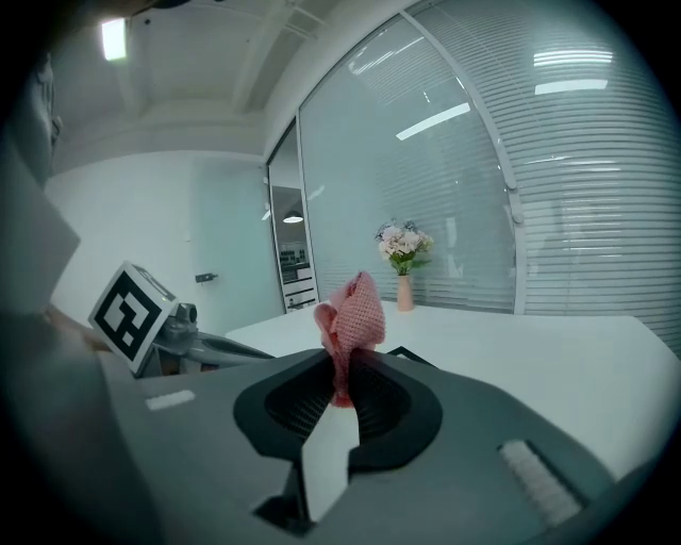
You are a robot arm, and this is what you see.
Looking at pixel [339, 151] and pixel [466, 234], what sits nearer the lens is pixel [466, 234].
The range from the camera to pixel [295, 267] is 205 centimetres.
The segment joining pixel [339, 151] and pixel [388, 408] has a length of 100 centimetres.
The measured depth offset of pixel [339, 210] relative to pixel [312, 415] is 77 centimetres.
